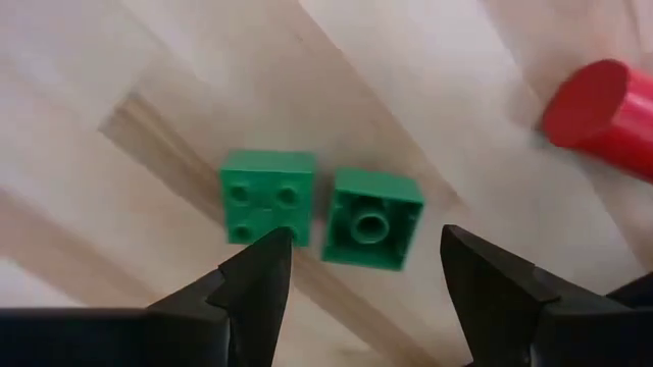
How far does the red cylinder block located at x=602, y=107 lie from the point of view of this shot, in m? Close to 0.098 m.
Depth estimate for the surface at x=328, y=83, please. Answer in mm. 119 mm, roughly.
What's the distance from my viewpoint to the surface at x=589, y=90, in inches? About 4.1 in from the camera.
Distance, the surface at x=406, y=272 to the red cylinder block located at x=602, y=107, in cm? Estimated: 9.9 cm.
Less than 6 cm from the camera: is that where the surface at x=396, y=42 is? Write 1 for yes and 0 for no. 0
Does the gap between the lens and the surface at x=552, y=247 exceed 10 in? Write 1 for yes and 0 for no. 0
